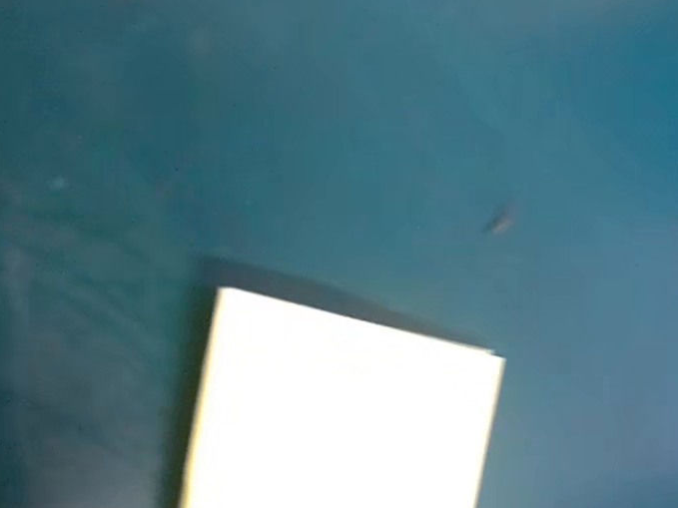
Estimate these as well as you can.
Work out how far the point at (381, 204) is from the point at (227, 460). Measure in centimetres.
It's about 6.7 centimetres.
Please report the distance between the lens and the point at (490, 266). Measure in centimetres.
19.6 centimetres from the camera.
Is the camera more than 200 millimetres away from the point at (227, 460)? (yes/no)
No.
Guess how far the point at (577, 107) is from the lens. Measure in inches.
Estimated at 9.0 inches.
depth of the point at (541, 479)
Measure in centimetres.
About 22.5 centimetres from the camera.
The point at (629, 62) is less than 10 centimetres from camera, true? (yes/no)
No.
